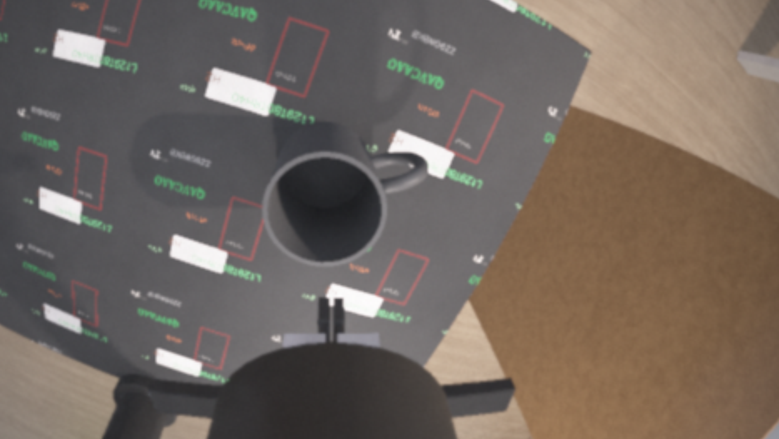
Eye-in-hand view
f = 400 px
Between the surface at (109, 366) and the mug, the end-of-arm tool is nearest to the mug.
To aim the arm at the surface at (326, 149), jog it 0.00 m left and 0.04 m up.
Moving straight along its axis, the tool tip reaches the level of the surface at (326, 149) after 0.10 m.
